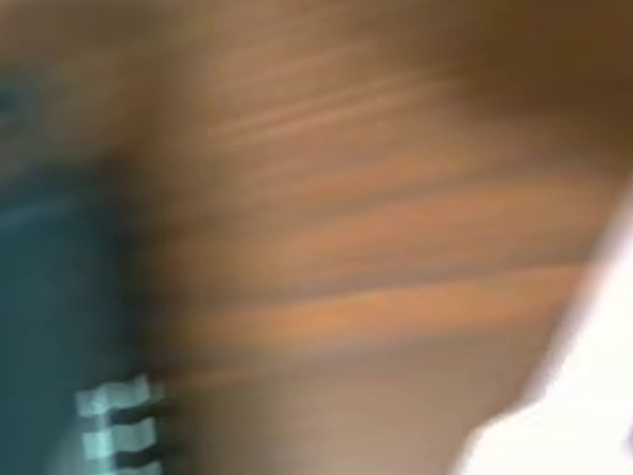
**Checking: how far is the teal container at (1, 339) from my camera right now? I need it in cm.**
30 cm

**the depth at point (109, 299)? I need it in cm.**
29 cm

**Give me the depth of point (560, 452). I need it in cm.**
26 cm

